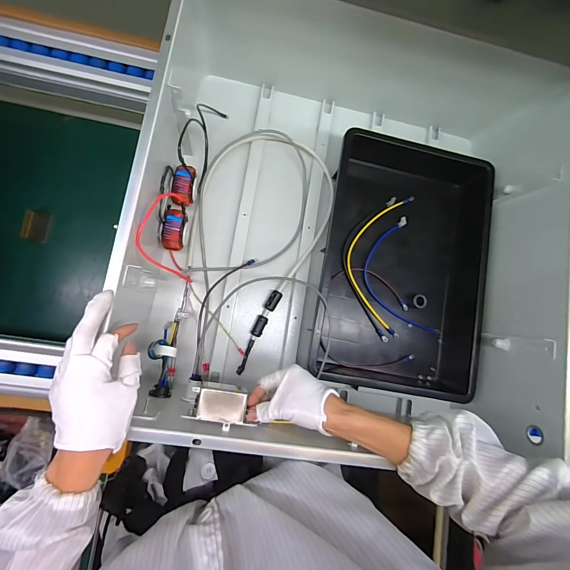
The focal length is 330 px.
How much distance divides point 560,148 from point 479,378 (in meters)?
0.396

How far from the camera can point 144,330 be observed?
56.8 cm

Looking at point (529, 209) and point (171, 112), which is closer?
point (171, 112)

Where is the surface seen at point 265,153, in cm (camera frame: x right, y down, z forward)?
(-4.0, -26.1, 63.0)

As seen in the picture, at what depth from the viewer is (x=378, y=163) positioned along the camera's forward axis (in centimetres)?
64.3

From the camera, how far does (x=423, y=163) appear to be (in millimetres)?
646

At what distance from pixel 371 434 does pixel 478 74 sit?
27.23 inches

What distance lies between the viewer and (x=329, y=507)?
0.342 m

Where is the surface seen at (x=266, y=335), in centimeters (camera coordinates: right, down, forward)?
(-3.6, 9.1, 61.1)

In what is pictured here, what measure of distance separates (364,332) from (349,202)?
0.822 feet

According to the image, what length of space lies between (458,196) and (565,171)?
16.3 centimetres

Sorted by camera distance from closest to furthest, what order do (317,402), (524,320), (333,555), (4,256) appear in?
(333,555), (317,402), (524,320), (4,256)

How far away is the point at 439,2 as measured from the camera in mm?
2084

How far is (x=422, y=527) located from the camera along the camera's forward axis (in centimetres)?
85.6

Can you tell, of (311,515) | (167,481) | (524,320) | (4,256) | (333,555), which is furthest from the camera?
(4,256)

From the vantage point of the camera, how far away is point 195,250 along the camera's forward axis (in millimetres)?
595

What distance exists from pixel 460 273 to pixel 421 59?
0.439 metres

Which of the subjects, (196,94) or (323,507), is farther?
(196,94)

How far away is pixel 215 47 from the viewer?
1.837ft

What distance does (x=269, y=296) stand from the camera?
1.995ft

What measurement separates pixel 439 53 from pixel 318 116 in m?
0.267

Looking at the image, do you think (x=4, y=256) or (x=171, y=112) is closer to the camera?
(x=171, y=112)

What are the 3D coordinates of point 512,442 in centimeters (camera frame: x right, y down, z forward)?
(34.1, 23.5, 53.1)
